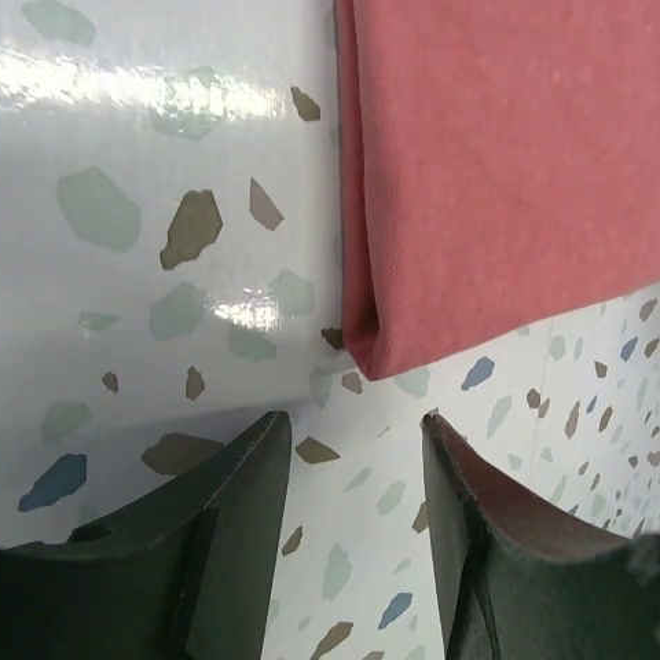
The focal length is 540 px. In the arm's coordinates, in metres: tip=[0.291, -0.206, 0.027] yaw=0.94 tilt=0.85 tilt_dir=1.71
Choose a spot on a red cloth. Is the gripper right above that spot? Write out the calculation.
Red cloth: pixel (538, 147)
Spot straight below the gripper: (314, 399)
Gap right in the picture ≈ 0.075 m
Gap up in the picture ≈ 0.074 m
Picture right, in the arm's axes = (cos(yaw), sin(yaw)) = (cos(0.94), sin(0.94)) = (0.590, 0.808)
Picture up, in the arm's axes = (-sin(yaw), cos(yaw)) = (-0.808, 0.590)
Move = gap right · picture right + gap up · picture up = 0.075 · (0.590, 0.808) + 0.074 · (-0.808, 0.590) = (-0.016, 0.104) m
Goal = tip + move = (0.291, -0.206) + (-0.016, 0.104) = (0.275, -0.102) m
Length of the move = √((-0.016)² + 0.104²) = 0.105 m
Lined up (within 0.02 m)? 0.105 ≥ 0.02, so no
